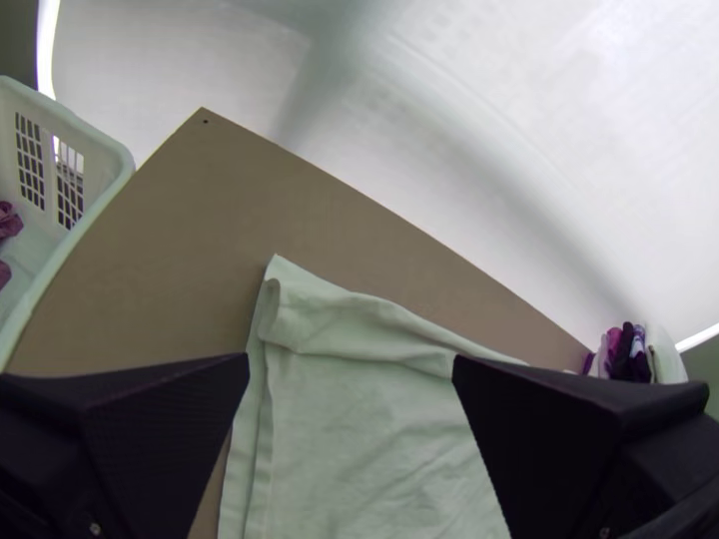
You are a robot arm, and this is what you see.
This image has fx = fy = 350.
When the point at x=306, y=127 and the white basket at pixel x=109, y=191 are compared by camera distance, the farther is the point at x=306, y=127.
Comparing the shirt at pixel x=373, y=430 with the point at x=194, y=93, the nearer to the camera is the shirt at pixel x=373, y=430.
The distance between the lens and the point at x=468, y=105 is 0.43 meters.
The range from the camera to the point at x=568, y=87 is 0.36 meters.
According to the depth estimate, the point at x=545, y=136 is 0.44 meters from the camera.
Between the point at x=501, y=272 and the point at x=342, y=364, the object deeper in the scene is the point at x=501, y=272.
